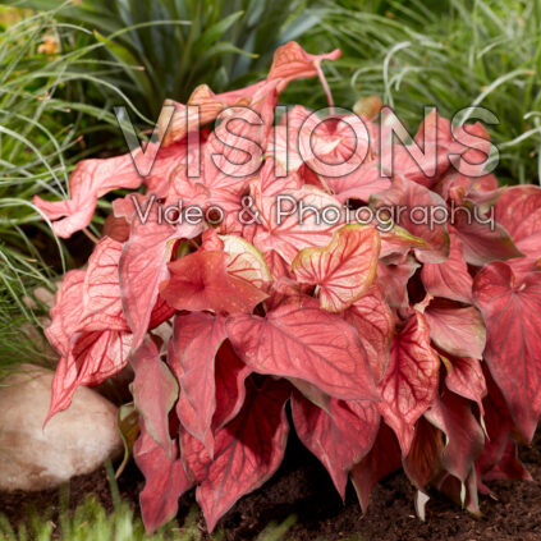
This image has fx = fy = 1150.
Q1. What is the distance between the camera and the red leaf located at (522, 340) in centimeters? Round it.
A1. around 98 cm

